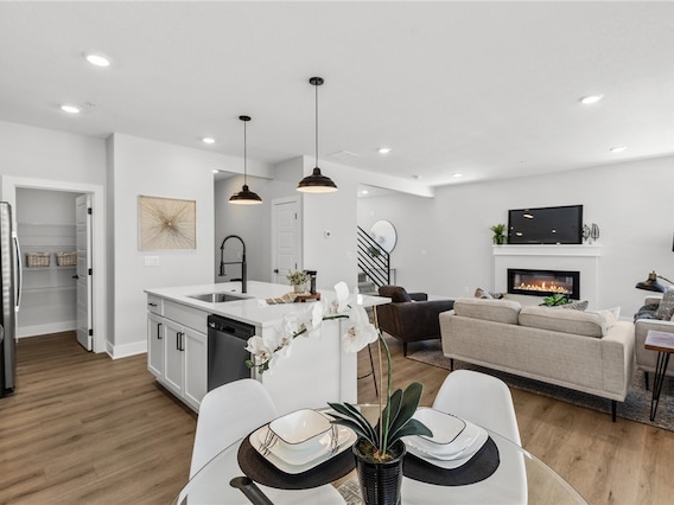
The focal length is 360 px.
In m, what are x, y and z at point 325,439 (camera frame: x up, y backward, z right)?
(-0.60, -1.17, -0.03)

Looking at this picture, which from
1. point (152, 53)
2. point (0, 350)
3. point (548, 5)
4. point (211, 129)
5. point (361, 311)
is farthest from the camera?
point (211, 129)

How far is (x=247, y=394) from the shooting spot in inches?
59.6

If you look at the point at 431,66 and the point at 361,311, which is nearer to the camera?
the point at 361,311

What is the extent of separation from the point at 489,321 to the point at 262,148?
12.0ft

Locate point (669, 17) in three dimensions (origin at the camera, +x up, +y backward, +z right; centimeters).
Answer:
(139, -210, 197)

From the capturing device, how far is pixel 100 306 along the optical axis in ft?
15.1

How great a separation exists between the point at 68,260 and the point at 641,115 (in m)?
7.48

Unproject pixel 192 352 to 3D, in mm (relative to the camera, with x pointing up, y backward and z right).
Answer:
(-760, -2796, -1088)

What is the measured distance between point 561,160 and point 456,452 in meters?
6.00

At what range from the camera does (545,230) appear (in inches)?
266

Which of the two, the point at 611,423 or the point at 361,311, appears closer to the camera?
the point at 361,311

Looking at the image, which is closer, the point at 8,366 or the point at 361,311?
the point at 361,311

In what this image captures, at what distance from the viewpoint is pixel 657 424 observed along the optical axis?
2571 mm

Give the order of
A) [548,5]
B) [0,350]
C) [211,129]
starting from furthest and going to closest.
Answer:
[211,129] → [0,350] → [548,5]

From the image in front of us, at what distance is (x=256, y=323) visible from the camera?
6.91ft

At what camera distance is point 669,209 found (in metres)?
5.50

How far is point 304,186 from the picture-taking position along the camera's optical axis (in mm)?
3243

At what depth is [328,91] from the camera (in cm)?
319

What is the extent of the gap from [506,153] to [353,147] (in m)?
2.29

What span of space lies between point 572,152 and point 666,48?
3.01m

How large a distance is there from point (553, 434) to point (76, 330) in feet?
20.2

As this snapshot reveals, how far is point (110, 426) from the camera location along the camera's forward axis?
2.71 meters
